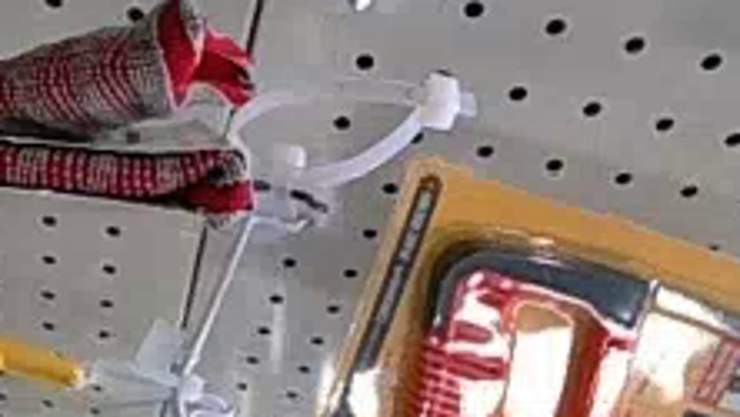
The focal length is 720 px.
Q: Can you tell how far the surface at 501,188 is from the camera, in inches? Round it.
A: Approximately 10 in.
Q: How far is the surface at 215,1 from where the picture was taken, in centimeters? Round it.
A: Approximately 24 cm.
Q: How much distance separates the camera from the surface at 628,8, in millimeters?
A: Approximately 251 mm.
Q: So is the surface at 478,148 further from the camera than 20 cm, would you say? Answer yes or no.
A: Yes.
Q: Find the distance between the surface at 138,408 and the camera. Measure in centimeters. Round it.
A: Approximately 43 cm.
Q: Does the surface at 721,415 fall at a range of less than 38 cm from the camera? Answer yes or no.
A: Yes.
